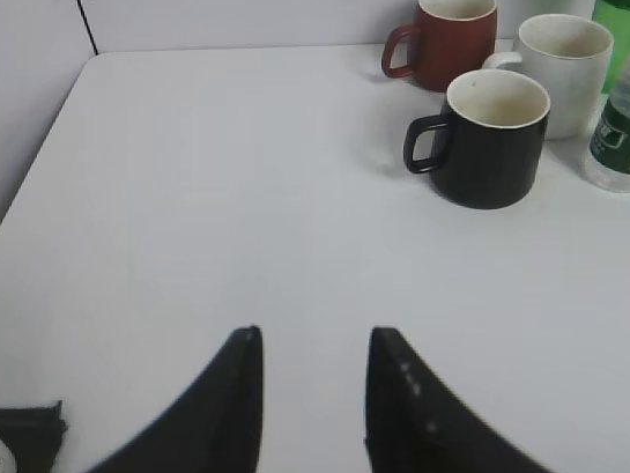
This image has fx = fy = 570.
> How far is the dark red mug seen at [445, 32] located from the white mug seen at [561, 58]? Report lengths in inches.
4.5 inches
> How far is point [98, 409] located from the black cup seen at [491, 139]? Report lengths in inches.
13.4 inches
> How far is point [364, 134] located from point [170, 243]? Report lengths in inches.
8.7 inches
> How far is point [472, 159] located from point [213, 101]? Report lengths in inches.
11.7 inches
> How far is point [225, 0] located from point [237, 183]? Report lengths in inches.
10.3 inches
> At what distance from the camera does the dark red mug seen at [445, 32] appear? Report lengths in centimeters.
56.1 centimeters
